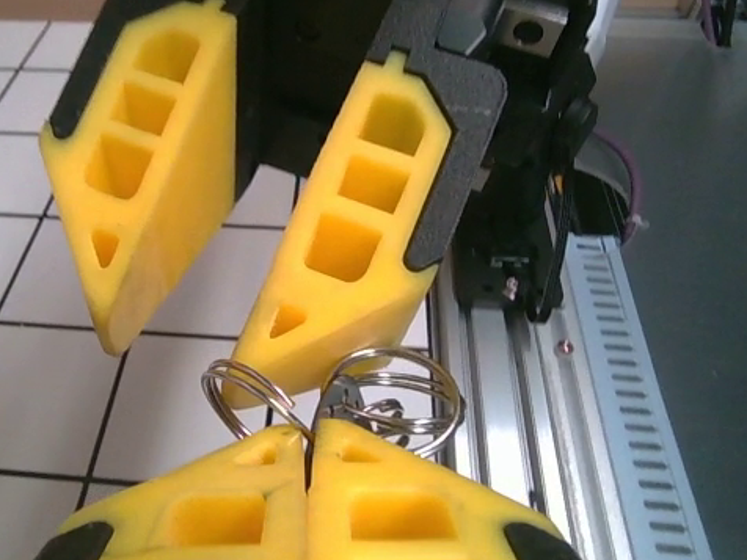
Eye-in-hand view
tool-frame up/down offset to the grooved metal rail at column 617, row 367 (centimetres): 18.0 down
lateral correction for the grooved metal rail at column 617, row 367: right
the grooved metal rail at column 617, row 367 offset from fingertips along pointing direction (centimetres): 24.3
